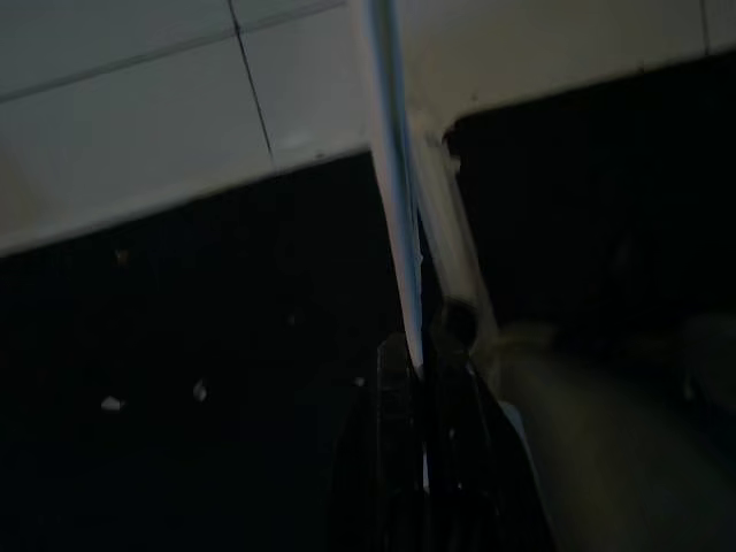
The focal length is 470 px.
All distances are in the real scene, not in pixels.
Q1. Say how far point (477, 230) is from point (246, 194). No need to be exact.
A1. approx. 33 centimeters

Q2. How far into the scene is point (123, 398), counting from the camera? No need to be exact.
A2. approx. 69 centimeters

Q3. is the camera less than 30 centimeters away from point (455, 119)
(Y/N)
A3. N

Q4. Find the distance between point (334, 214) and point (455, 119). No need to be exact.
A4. approx. 22 centimeters

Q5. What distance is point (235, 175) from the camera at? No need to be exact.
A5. approx. 66 centimeters

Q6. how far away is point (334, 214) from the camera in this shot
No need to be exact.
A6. approx. 66 centimeters

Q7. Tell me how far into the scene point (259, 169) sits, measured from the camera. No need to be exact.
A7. approx. 66 centimeters

